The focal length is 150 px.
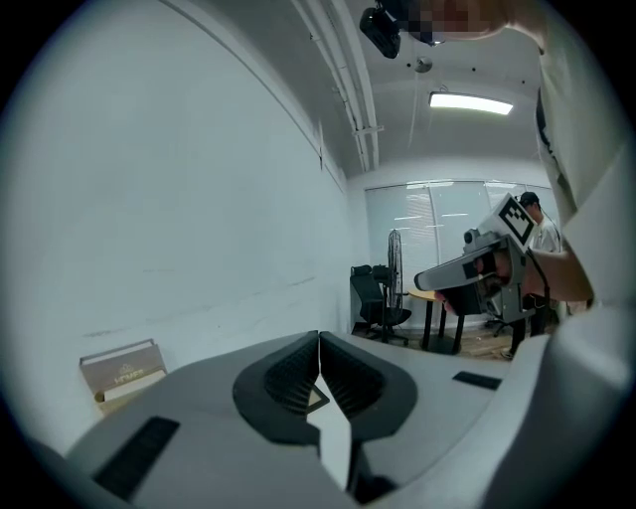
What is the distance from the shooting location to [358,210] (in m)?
2.38

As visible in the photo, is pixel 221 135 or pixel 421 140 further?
pixel 421 140

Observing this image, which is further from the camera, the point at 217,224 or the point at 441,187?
the point at 441,187

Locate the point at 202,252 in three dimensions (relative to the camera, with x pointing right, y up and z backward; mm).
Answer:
(-312, 10, -347)

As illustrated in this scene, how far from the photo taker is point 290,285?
2.419 ft

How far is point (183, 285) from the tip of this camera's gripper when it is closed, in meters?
0.38

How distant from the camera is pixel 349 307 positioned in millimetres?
2035

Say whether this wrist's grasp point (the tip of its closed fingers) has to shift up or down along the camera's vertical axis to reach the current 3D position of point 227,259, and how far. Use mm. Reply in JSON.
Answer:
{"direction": "up", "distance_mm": 41}

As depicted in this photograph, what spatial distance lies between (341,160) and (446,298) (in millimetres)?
2576

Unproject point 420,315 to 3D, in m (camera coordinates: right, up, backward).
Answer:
(1.625, -0.946, -2.010)

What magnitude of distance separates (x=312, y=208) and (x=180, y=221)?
2.782 ft

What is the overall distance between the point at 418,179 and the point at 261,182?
8.300 feet

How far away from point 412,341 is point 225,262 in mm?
2425

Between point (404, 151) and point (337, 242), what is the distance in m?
2.13

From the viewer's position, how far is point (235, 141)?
0.43 m

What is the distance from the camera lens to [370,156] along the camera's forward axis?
2.03 metres

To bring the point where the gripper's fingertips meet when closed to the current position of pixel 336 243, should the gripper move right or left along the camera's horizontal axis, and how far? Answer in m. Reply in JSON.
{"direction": "right", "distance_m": 0.186}

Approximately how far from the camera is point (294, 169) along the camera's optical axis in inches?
32.61

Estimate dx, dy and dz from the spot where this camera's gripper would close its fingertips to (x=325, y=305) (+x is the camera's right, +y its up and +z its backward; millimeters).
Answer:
(53, -350, -1065)

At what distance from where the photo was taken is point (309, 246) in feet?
3.15

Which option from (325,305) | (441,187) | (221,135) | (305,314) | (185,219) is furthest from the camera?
(441,187)

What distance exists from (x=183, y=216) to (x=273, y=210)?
389 millimetres

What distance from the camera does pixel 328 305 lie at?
1229 mm

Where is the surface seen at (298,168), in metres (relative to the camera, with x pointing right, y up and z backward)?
(-0.122, 0.555, -0.869)

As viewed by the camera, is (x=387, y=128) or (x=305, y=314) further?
(x=387, y=128)

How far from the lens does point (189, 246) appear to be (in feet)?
1.03

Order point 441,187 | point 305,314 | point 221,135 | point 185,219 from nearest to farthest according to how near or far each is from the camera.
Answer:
1. point 185,219
2. point 221,135
3. point 305,314
4. point 441,187
